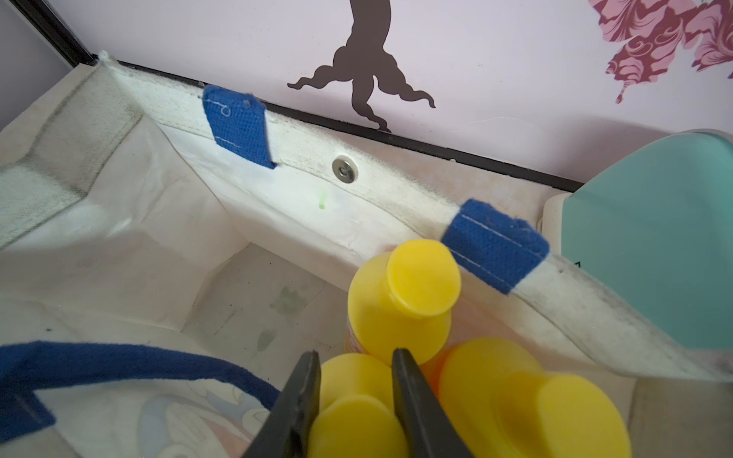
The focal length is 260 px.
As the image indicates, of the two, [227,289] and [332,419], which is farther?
[227,289]

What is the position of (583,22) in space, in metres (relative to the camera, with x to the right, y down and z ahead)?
(0.256, -0.208, 0.289)

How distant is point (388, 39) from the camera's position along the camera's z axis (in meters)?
0.357

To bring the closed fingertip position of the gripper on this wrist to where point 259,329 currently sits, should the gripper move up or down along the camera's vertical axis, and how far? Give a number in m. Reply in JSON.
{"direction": "down", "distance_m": 0.071}

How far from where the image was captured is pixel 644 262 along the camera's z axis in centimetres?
22.2

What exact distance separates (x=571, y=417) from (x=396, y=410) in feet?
0.181

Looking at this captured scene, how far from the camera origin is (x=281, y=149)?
14.3cm

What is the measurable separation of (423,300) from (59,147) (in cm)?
19.0

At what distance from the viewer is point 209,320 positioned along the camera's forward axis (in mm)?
309

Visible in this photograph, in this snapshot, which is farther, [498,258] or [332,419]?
[498,258]

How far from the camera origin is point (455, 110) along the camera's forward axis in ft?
1.359

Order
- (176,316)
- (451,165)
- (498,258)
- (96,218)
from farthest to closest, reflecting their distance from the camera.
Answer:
1. (451,165)
2. (176,316)
3. (96,218)
4. (498,258)

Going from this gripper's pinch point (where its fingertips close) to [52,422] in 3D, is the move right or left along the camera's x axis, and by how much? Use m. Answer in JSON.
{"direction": "left", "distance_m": 0.113}

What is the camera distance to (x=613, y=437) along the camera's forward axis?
0.077m

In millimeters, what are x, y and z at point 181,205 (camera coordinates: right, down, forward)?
(-147, -12, 214)

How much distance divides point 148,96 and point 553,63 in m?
0.432

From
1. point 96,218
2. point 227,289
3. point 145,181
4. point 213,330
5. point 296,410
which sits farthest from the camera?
point 227,289

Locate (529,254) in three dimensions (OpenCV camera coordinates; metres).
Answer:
(0.074, 0.014, 0.109)

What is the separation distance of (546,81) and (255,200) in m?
0.401

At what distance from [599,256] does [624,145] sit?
0.788 feet

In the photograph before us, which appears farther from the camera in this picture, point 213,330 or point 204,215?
point 213,330

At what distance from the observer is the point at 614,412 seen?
0.261ft

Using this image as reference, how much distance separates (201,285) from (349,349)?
0.221 m

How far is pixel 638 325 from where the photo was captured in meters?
0.095

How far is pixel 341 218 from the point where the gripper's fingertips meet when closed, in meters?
0.081

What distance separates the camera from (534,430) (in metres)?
0.081

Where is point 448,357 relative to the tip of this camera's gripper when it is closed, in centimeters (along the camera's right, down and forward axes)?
(4.5, 1.4, 3.4)
